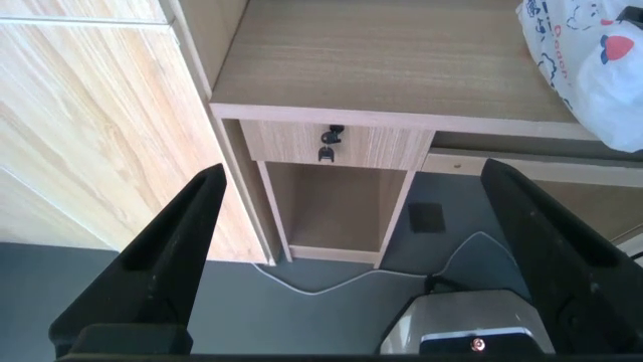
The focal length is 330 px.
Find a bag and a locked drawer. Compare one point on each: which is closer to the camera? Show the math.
Bag: at (586, 44), depth ≈ 35.4 cm
Locked drawer: at (374, 147), depth ≈ 50.7 cm
Compare the depths: 35.4 < 50.7
Closer: bag
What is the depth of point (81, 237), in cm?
91.3
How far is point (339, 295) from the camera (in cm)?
97.2
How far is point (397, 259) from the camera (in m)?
1.027
